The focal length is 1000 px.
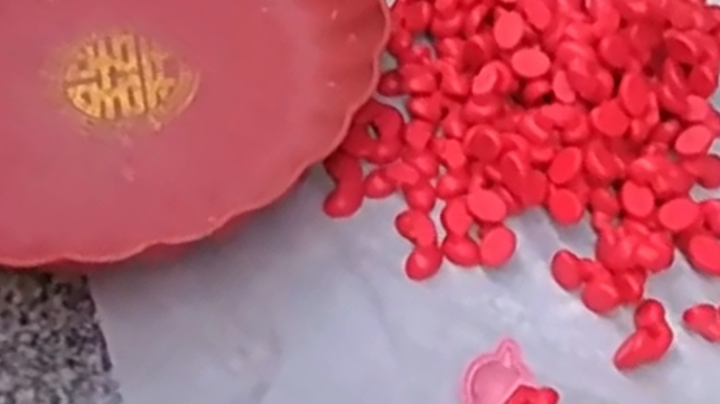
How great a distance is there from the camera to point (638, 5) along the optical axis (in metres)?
0.424

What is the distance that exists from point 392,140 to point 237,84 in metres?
0.080

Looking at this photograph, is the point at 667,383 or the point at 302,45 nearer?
the point at 667,383

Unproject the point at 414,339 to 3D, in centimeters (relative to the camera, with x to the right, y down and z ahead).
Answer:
(2.2, 5.5, 40.1)

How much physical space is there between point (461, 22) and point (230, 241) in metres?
0.147

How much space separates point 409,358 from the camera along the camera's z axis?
397mm

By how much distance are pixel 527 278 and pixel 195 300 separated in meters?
0.137

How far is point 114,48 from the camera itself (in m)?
0.479

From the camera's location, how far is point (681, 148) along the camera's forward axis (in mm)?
429

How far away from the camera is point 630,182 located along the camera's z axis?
1.360 ft

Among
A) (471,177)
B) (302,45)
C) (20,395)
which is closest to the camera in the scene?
(20,395)

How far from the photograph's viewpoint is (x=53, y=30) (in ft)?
1.613

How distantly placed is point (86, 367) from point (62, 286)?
0.127 feet

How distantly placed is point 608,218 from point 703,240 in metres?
0.039

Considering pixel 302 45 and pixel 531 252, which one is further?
pixel 302 45

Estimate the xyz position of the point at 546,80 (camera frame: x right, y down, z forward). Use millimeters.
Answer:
(82, -53, 436)

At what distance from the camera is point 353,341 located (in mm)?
400

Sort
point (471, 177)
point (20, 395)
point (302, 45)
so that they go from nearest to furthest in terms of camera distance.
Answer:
point (20, 395) → point (471, 177) → point (302, 45)

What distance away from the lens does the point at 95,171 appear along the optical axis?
1.455 ft

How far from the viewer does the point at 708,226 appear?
16.39 inches

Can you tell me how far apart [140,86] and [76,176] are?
53 mm

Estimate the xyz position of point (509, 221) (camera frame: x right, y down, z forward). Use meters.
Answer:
(0.064, 0.008, 0.430)

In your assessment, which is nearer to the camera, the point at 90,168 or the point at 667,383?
the point at 667,383
